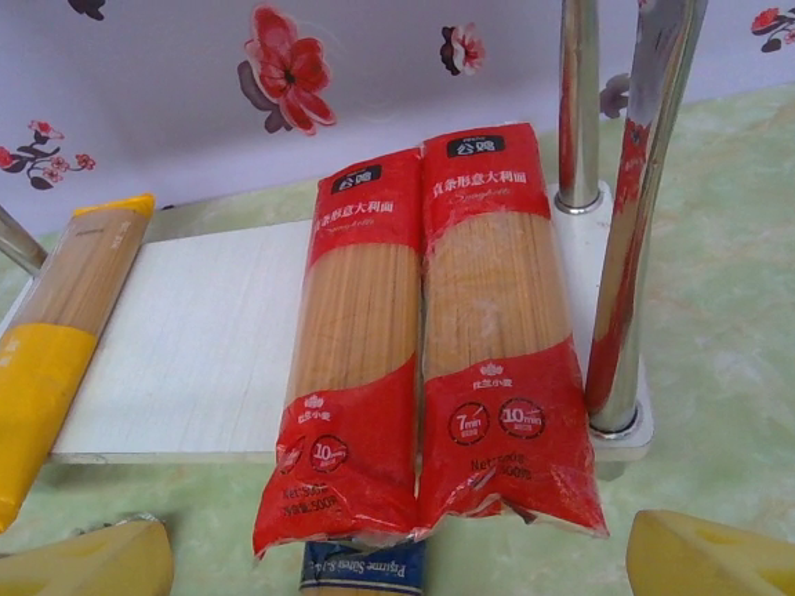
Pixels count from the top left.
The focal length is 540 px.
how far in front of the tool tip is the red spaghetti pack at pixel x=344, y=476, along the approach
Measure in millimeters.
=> The red spaghetti pack at pixel x=344, y=476 is 129 mm ahead.
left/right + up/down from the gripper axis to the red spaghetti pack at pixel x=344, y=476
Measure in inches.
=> The alignment correction needed for the red spaghetti pack at pixel x=344, y=476 in gripper coordinates is 0.9 in left and 3.7 in down.
